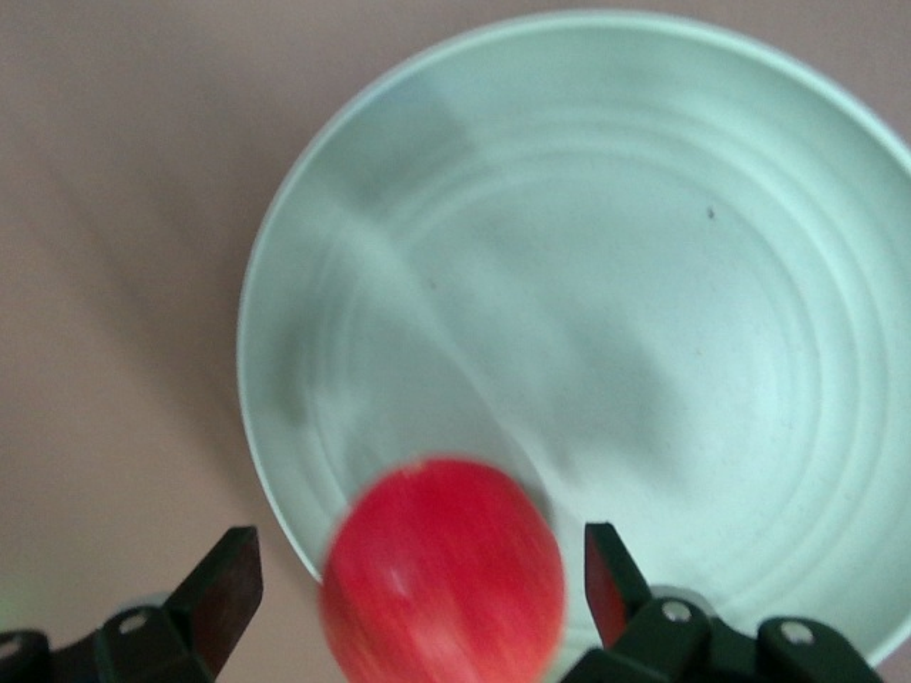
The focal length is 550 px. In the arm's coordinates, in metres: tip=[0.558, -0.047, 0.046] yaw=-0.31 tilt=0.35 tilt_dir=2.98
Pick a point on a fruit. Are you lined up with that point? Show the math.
Fruit: pixel (444, 591)
Going straight down, the gripper lands at: (422, 544)
Offset right in the picture ≈ 0.016 m
Offset up in the picture ≈ 0.004 m
Picture right, in the arm's axes = (cos(yaw), sin(yaw)) = (cos(-0.31), sin(-0.31)) = (0.952, -0.305)
Picture up, in the arm's axes = (-sin(yaw), cos(yaw)) = (0.305, 0.952)
Move = offset right × picture right + offset up × picture up = 0.016 × (0.952, -0.305) + 0.004 × (0.305, 0.952) = (0.016, -0.001) m
Goal = tip + move = (0.558, -0.047) + (0.016, -0.001) = (0.574, -0.048) m
Distance to move = √(0.016² + (-0.001)²) = 0.016 m
Lined up (within 0.02 m)? 0.016 < 0.02, so yes
